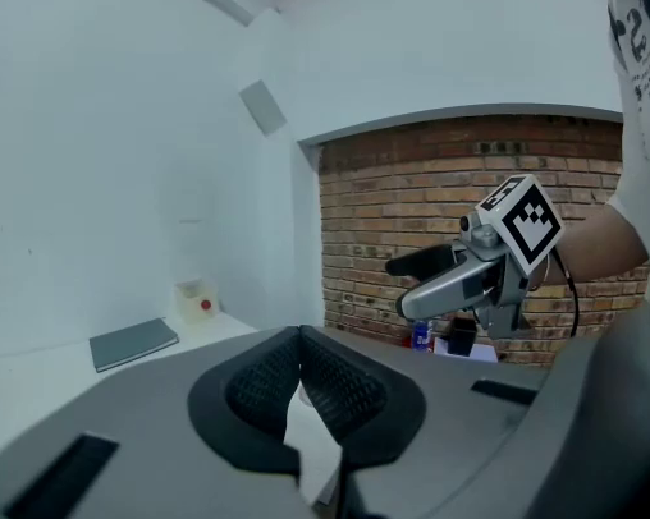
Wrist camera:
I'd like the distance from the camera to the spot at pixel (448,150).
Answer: 660 millimetres
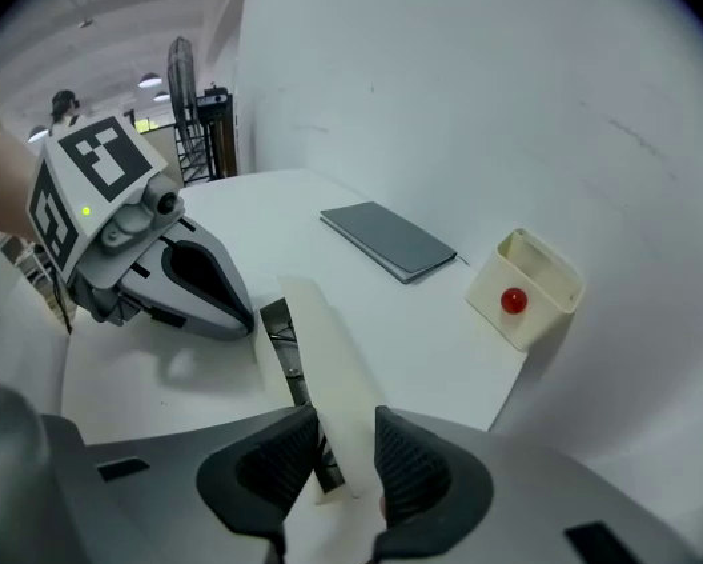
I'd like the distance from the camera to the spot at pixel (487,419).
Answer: 150 millimetres
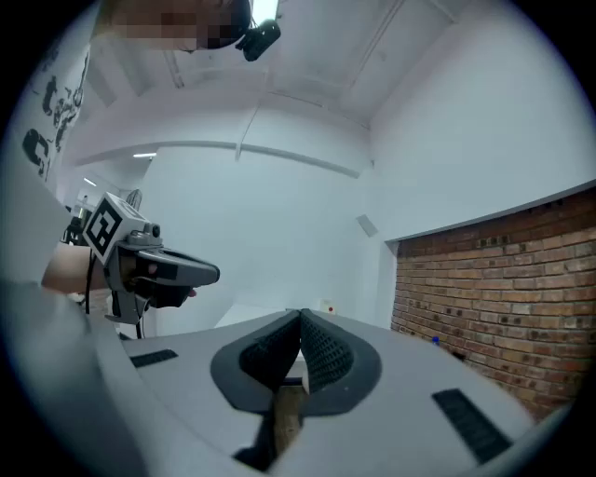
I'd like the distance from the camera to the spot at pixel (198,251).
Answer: 1046 millimetres
